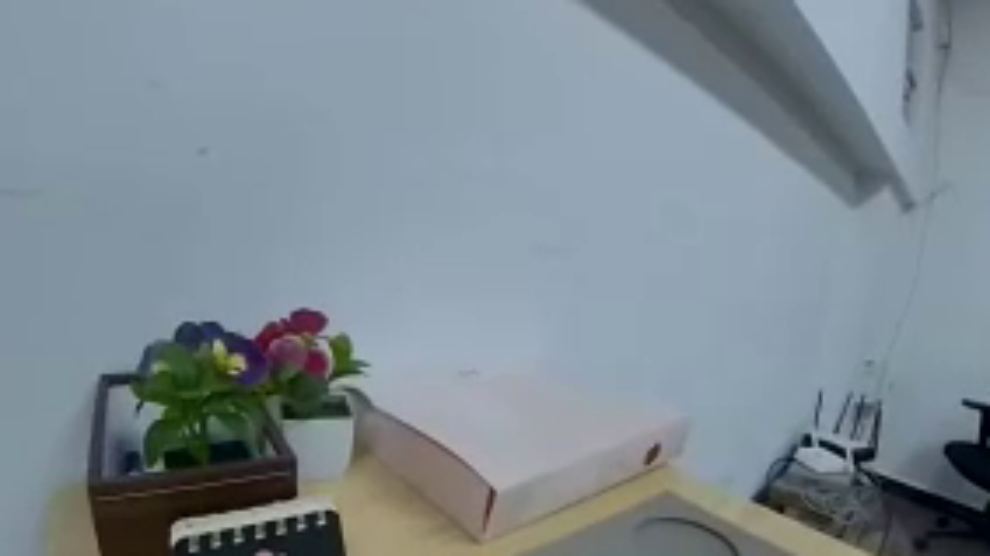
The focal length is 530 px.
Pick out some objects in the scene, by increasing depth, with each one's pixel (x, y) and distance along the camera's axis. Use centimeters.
potted flower: [306, 361]; 42.1 cm
pink box: [498, 452]; 44.5 cm

